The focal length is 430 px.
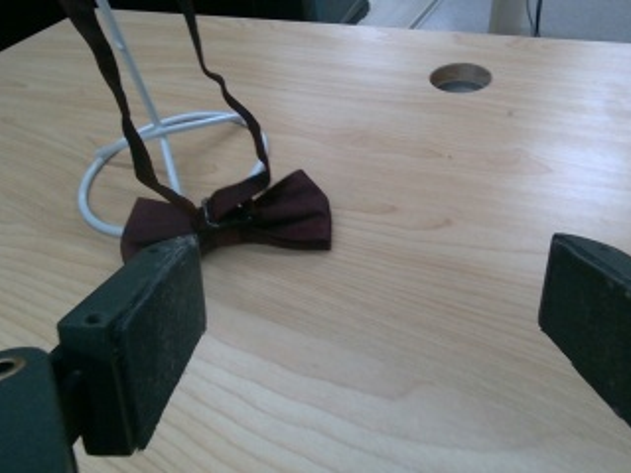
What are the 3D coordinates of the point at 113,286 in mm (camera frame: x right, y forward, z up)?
(-35, 76, -9)

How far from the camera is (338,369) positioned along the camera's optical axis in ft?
0.63

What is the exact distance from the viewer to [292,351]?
202 millimetres

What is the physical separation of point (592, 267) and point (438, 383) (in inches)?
4.59

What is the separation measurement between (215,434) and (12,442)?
14.6cm

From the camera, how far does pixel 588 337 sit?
0.08 m

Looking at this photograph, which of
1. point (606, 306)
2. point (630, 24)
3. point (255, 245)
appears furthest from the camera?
point (630, 24)

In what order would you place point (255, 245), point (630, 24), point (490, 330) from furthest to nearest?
point (630, 24) → point (255, 245) → point (490, 330)

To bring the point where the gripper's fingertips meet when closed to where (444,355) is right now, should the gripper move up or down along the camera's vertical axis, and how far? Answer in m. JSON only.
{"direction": "down", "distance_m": 0.047}

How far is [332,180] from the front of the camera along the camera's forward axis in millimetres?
280

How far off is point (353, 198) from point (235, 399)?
0.14 meters

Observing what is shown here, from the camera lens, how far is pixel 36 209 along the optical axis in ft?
1.01

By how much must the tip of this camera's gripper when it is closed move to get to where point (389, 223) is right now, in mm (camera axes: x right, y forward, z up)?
(28, 135, 14)

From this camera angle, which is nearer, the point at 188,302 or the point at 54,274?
the point at 188,302

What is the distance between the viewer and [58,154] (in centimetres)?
35.6

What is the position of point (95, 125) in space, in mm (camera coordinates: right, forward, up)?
(-190, 380, 97)

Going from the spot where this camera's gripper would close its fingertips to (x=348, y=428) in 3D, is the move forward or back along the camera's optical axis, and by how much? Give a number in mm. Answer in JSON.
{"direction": "forward", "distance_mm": 63}

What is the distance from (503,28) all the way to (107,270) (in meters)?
1.53

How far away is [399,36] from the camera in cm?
40.9

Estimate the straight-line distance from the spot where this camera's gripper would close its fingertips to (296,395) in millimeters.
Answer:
101

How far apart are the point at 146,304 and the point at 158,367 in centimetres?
1.2

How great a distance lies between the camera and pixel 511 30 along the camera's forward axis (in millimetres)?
1407

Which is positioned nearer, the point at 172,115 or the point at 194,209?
the point at 194,209

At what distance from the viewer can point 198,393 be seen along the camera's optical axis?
0.20m

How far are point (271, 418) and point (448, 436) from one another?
0.07 metres

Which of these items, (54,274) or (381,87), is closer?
(54,274)

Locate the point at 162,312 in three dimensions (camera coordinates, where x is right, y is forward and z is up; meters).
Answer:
(-0.028, 0.079, -0.014)
